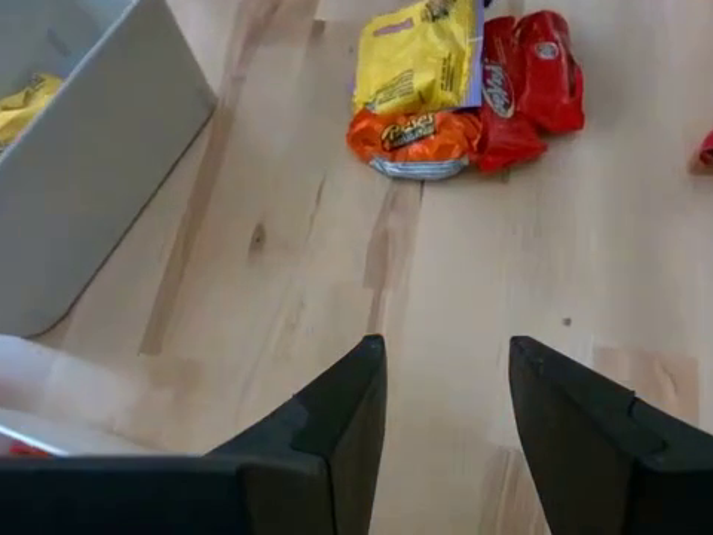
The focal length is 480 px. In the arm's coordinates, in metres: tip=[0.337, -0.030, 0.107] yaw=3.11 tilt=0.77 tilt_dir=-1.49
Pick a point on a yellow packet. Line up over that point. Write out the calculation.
Yellow packet: pixel (419, 46)
Spot straight below the gripper: (455, 417)
Gap right in the image ≈ -0.011 m
Gap up in the image ≈ 0.188 m
Image right, in the arm's axes = (cos(yaw), sin(yaw)) = (cos(3.11), sin(3.11)) = (-1.000, 0.032)
Image up, in the arm's axes = (-sin(yaw), cos(yaw)) = (-0.032, -1.000)
Move = gap right × image right + gap up × image up = -0.011 × (-1.000, 0.032) + 0.188 × (-0.032, -1.000) = (0.005, -0.188) m
New position = tip + move = (0.337, -0.030) + (0.005, -0.188) = (0.342, -0.218) m
Distance to move = √(0.005² + (-0.188)²) = 0.188 m
Lined up to begin with (within 0.02 m)? 0.188 ≥ 0.02, so no
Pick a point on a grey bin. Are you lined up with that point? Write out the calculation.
Grey bin: pixel (20, 250)
Spot straight below the gripper: (455, 417)
Gap right in the image ≈ -0.189 m
Gap up in the image ≈ 0.067 m
Image right, in the arm's axes = (cos(yaw), sin(yaw)) = (cos(3.11), sin(3.11)) = (-1.000, 0.032)
Image up, in the arm's axes = (-sin(yaw), cos(yaw)) = (-0.032, -1.000)
Move = gap right × image right + gap up × image up = -0.189 × (-1.000, 0.032) + 0.067 × (-0.032, -1.000) = (0.187, -0.073) m
New position = tip + move = (0.337, -0.030) + (0.187, -0.073) = (0.524, -0.103) m
Distance to move = √(0.187² + (-0.073)²) = 0.201 m
Lined up (within 0.02 m)? 0.201 ≥ 0.02, so no
